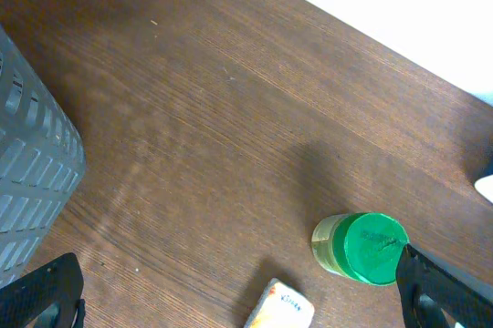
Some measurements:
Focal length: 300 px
What lateral offset do the fingertips have to make up to be aligned with the grey slatted basket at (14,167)? In metres, please.
0.140 metres to the left
Along the approach axis only, how far from the fingertips to the grey slatted basket? In metres, please.
around 0.098 metres
